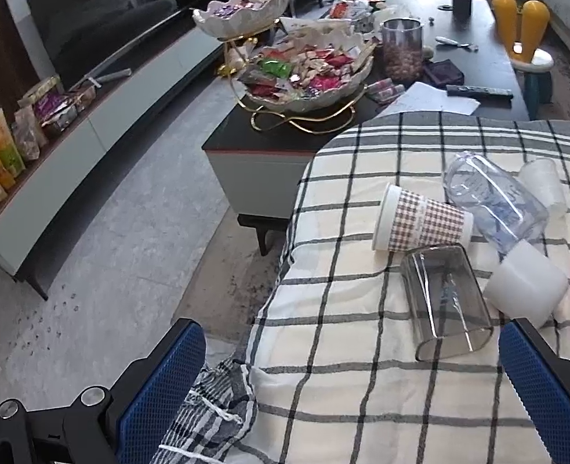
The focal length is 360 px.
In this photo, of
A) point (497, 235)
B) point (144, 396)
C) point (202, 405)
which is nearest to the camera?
point (144, 396)

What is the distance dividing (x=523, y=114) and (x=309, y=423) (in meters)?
0.700

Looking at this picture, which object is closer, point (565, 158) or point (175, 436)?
point (175, 436)

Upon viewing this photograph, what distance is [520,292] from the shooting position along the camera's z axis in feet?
0.816

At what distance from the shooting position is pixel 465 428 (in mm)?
235

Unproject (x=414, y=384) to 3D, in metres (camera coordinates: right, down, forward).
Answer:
(0.107, 0.134, 0.274)

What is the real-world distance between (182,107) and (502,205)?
189.1 cm

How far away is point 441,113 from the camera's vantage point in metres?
0.502

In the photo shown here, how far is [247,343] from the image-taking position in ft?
1.097

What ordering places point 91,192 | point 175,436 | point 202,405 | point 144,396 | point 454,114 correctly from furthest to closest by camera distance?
point 91,192 > point 454,114 > point 202,405 > point 175,436 > point 144,396

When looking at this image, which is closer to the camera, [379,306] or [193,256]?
[379,306]

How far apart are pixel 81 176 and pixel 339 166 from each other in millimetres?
1253

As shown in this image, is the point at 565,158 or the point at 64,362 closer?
the point at 565,158

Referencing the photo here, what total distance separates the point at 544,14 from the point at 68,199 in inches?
75.25

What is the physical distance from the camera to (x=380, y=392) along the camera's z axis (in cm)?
27.9

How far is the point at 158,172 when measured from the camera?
1508 millimetres

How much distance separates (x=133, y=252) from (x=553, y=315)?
1.251 metres

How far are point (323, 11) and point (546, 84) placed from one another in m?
2.077

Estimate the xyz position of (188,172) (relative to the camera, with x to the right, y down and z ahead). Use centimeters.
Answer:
(-40.9, -24.1, 144.4)

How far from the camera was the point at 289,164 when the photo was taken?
695 mm

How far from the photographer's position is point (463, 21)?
3.309ft

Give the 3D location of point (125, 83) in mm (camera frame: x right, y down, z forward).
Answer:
(-749, -645, 1401)

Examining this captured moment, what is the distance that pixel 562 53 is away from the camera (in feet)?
4.785
